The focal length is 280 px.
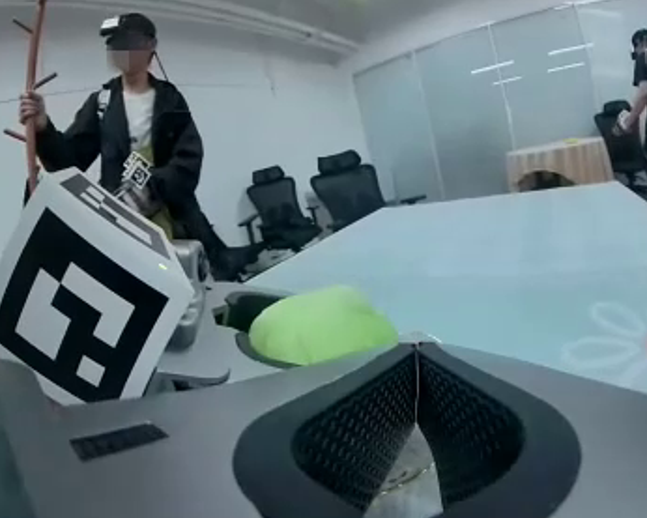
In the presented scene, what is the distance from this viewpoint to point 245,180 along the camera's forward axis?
292.8 cm

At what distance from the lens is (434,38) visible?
2.640m

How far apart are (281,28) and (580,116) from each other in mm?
3511

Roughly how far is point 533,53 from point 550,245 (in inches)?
129.97

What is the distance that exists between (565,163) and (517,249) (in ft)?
7.137

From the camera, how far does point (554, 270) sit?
0.301 metres

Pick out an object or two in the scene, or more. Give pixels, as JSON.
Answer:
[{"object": "cabbage", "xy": [320, 326]}]

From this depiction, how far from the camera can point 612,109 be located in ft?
5.069

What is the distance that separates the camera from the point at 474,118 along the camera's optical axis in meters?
2.754

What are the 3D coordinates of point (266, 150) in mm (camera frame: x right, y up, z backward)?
(-662, 1142, -3048)

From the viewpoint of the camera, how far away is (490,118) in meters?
2.624

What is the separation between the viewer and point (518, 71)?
2173mm

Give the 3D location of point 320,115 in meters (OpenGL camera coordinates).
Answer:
(-0.121, 1.823, -3.431)

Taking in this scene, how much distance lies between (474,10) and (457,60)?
67.9 cm

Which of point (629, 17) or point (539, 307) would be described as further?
point (629, 17)

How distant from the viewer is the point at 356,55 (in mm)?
3431

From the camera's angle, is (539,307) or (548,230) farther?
(548,230)
